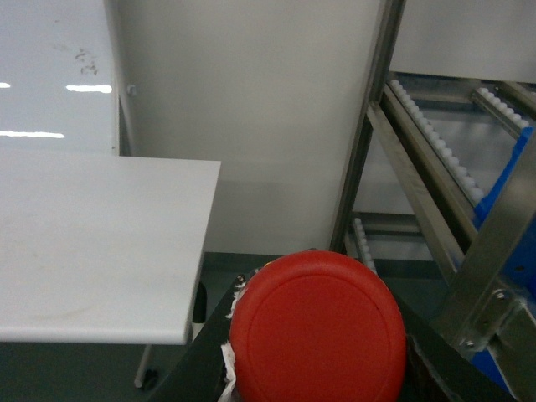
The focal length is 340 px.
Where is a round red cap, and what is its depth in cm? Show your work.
Location: (319, 335)
Endpoints: (231, 326), (403, 326)
Apparent span = 403 − 231 = 172 px
Actual span ≈ 3.6 cm
Depth = focal length × actual span / apparent span = 340 × 3.6 / 172 = 7.1 cm
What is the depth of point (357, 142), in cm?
99.0
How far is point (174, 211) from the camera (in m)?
0.66
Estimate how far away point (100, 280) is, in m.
0.50
